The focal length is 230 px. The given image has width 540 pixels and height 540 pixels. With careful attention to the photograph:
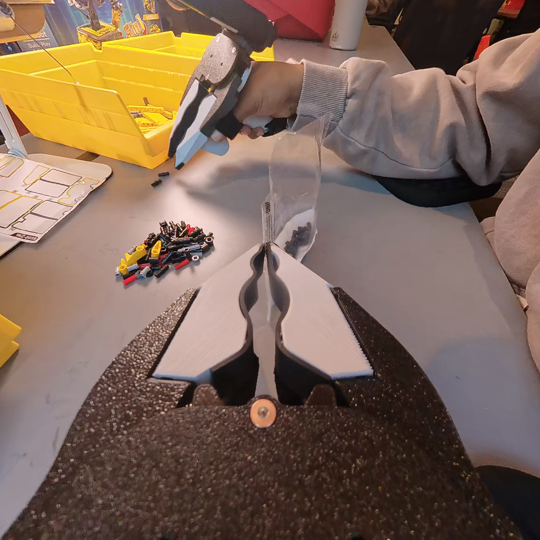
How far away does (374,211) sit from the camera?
0.311m

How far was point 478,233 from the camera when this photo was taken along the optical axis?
11.36 inches

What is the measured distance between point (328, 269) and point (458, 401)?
146 millimetres

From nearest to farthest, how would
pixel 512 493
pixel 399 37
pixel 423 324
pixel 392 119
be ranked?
pixel 512 493 → pixel 423 324 → pixel 392 119 → pixel 399 37

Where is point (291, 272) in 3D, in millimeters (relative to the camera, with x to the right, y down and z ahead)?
(10, 1, 108)

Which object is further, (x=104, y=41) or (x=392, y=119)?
(x=104, y=41)

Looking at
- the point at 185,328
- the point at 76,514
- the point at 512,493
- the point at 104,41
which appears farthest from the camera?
the point at 104,41

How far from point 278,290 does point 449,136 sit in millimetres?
336

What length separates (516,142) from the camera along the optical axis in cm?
27.2

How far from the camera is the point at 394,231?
28.6 cm

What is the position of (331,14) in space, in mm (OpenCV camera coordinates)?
(206, -858, 761)

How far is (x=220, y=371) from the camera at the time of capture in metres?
0.065

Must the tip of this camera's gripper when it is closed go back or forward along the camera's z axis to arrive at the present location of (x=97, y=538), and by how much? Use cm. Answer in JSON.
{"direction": "back", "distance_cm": 11.6}

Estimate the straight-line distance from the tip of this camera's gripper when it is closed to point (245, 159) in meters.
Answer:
0.299

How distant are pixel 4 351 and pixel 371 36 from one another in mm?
1394

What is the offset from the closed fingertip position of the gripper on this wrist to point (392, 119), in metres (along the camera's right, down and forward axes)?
(0.156, -0.178, 0.136)

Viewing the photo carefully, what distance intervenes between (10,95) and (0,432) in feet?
1.555

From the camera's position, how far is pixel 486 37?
5.196 feet

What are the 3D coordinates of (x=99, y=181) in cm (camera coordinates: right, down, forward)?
(-24.3, -12.6, 32.2)

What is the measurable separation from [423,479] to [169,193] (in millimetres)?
356

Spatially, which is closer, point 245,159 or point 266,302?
point 266,302

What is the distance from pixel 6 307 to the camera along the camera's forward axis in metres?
0.203

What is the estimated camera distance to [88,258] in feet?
0.795

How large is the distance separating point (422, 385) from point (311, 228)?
15.3 cm

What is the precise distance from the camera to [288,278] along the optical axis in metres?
0.103

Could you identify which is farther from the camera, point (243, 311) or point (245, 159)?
point (245, 159)

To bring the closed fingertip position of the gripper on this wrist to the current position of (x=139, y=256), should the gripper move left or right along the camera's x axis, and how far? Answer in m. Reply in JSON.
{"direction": "left", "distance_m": 0.134}
